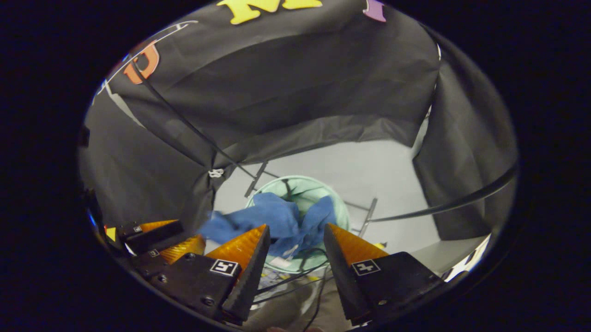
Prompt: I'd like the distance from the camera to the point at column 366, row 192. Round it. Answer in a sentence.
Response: Seen from the camera, the point at column 366, row 192 lies at a depth of 87 cm.

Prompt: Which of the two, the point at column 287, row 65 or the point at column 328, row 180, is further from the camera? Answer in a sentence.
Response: Between the point at column 287, row 65 and the point at column 328, row 180, the more distant from the lens is the point at column 328, row 180.

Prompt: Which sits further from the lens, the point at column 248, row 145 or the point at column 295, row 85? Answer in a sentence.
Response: Comparing the point at column 295, row 85 with the point at column 248, row 145, the object at greater depth is the point at column 248, row 145.

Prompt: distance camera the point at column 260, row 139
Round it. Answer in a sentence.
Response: The point at column 260, row 139 is at a depth of 103 cm.

